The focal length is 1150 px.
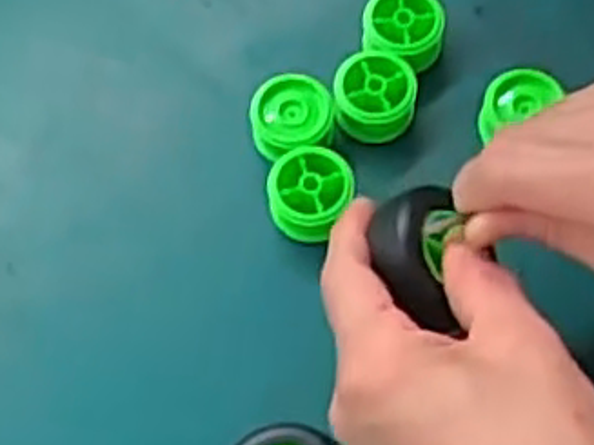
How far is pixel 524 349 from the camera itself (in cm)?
34.7

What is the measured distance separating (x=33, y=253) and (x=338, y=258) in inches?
5.97

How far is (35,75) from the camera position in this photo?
490 millimetres

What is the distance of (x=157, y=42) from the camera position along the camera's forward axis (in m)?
0.501

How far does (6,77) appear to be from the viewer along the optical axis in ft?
1.603

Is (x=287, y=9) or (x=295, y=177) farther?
(x=287, y=9)

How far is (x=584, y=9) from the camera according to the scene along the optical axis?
503mm

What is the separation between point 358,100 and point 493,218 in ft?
0.363

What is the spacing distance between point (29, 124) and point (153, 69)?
0.058 metres

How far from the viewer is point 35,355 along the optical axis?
0.462 m

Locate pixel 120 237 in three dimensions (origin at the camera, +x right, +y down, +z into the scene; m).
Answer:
(-0.073, 0.006, 0.478)

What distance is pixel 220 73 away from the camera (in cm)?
49.8

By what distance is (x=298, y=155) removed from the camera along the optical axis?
45.9cm

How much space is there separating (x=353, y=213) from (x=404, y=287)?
0.034 m

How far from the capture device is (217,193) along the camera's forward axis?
48.5 cm

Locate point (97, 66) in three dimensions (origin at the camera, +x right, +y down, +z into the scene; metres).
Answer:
(-0.086, -0.068, 0.495)

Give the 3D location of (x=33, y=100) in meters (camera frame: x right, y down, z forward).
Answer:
(-0.112, -0.052, 0.488)

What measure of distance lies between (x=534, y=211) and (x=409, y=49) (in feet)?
0.448

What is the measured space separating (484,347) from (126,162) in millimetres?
197
